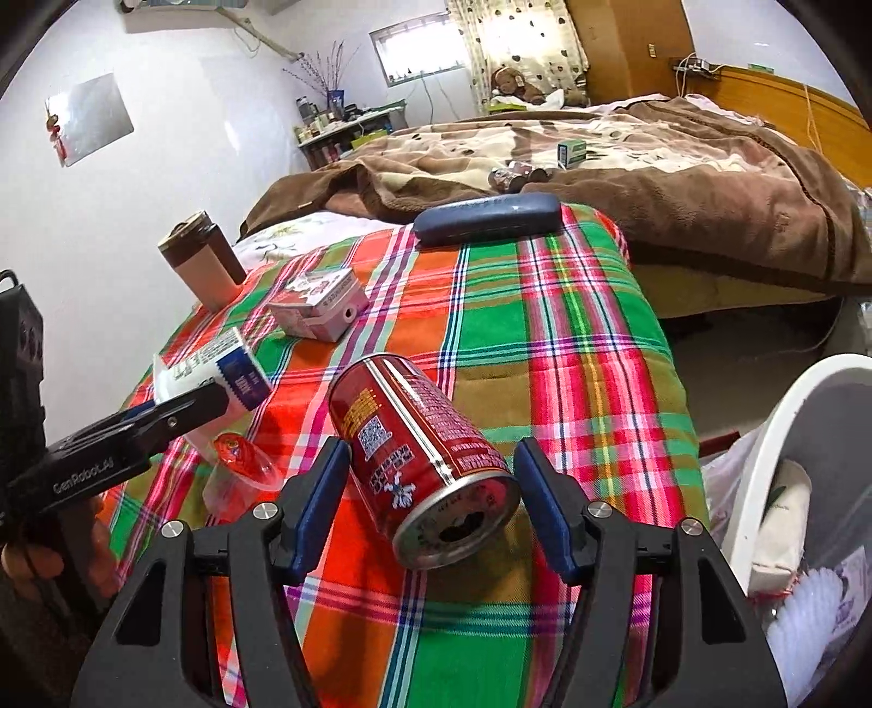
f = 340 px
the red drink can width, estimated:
4.6 cm
